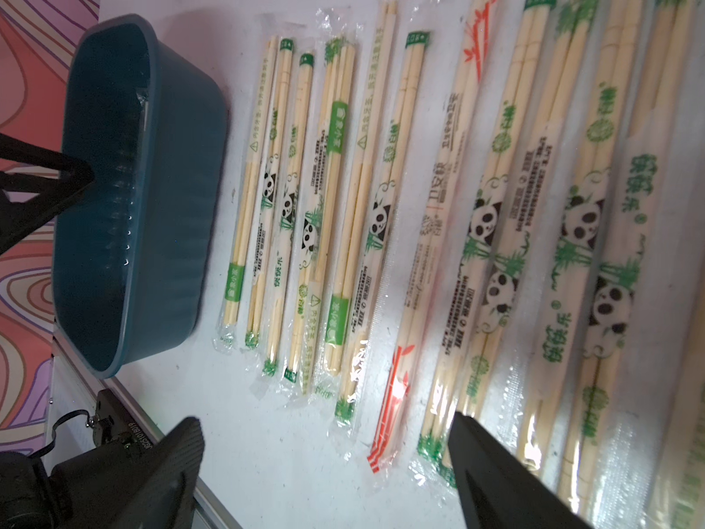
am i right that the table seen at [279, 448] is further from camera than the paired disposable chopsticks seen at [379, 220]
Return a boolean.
true
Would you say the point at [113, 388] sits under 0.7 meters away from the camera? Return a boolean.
true
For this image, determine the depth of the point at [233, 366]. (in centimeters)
23.4 centimeters
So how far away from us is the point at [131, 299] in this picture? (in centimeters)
19.4 centimeters
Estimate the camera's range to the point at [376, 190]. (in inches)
6.7 inches
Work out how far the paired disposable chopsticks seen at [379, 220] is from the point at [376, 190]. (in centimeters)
1.8 centimeters
